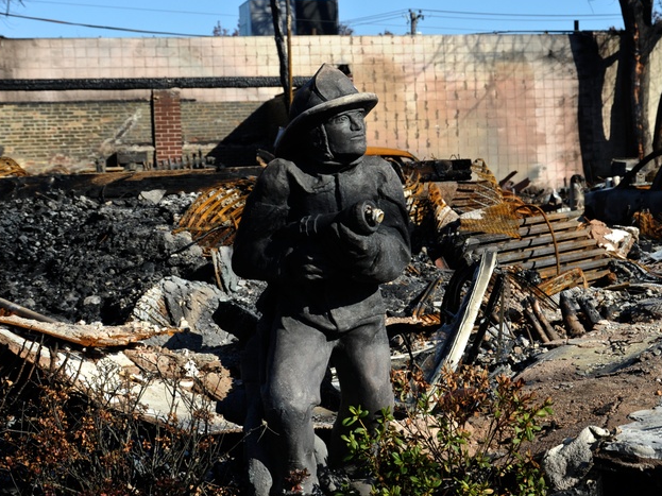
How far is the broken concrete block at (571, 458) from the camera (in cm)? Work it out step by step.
Edges: (543, 474), (610, 433)
Actual span: about 30.9 cm
Span in pixels = sqrt((610 - 543)^2 + (474 - 433)^2) = 79 px
Focal length: about 910 px
Distance = focal length * actual span / span in pixels = 910 * 30.9 / 79 = 355.9 cm
